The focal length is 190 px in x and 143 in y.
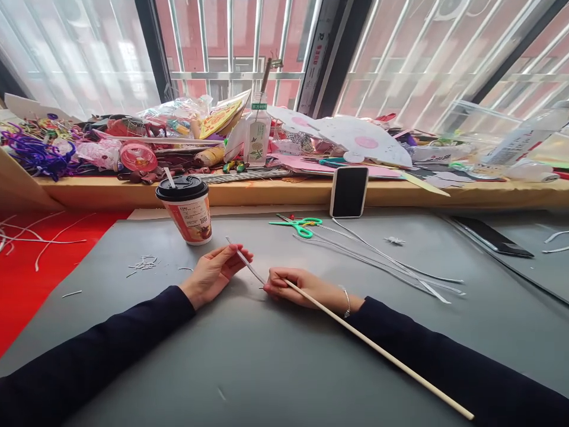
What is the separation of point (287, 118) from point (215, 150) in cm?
31.1

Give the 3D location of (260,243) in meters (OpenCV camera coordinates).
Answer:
(-0.054, 0.086, 0.407)

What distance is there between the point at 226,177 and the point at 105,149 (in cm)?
39.0

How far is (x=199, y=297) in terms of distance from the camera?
0.777ft

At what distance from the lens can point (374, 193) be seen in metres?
0.540

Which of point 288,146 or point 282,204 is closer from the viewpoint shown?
point 282,204

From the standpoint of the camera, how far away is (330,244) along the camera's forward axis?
433 mm

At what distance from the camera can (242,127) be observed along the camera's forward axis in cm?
53.4

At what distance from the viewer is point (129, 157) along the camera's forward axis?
0.483m

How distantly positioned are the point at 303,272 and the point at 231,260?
4.59 inches

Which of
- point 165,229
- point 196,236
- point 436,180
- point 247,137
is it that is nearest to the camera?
point 196,236

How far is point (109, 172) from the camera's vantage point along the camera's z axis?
1.533 ft

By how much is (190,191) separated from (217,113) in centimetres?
64.5

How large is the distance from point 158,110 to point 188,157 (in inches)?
13.71

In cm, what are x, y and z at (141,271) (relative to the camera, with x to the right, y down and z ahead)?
(-26.4, 14.5, 29.3)

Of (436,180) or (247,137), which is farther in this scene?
(436,180)

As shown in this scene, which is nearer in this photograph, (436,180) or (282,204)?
(282,204)

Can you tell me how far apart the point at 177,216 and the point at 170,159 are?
0.373 m

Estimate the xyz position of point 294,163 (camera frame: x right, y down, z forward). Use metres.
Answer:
(0.024, -0.203, 0.611)

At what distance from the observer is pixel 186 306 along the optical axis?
22.9 cm

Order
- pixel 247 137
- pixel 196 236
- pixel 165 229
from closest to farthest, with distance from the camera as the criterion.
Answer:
pixel 196 236 → pixel 165 229 → pixel 247 137

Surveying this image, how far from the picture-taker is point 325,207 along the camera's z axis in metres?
0.605

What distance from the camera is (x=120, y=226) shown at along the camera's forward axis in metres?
0.401
